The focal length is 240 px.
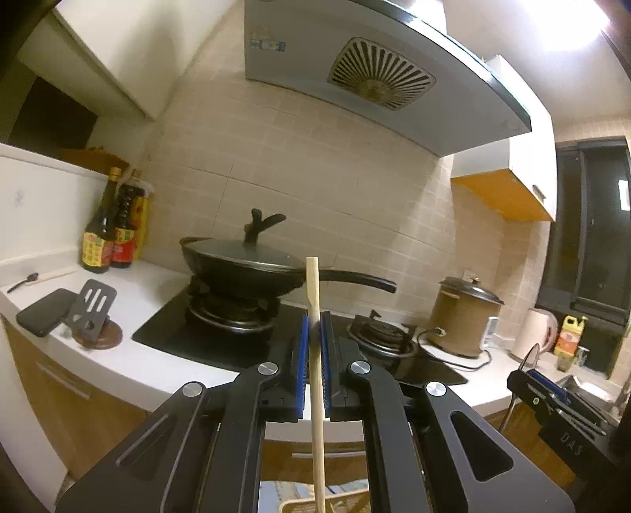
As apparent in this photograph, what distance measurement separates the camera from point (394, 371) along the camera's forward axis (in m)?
0.473

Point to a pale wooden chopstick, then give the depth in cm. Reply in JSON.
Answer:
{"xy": [312, 284], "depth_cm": 13.4}

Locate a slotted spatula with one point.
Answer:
(95, 304)

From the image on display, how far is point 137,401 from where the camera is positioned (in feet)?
0.713

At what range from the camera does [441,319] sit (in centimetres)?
74.5

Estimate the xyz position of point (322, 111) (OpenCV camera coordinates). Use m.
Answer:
(0.028, -0.566, 0.790)

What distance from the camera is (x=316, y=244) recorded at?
33.58 inches

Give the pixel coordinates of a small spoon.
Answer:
[28,279]

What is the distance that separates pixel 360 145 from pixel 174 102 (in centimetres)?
74.3

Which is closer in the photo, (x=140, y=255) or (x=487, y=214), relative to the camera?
(x=140, y=255)

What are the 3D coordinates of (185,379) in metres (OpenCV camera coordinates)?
(-0.175, 0.159, 0.268)

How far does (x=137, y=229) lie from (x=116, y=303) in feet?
1.058

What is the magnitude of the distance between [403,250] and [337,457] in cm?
79.7

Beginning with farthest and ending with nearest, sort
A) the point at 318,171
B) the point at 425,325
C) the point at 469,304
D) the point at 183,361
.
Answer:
the point at 425,325 → the point at 318,171 → the point at 469,304 → the point at 183,361

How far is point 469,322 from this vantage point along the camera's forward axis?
2.178 feet

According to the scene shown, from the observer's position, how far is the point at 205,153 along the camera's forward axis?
2.364 ft

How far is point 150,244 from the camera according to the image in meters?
0.715

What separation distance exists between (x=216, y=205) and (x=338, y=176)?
0.438 m

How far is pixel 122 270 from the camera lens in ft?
1.764

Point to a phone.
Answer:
(43, 312)

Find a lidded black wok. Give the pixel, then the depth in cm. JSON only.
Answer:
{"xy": [241, 263], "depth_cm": 41.0}

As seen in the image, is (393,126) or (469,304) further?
(393,126)
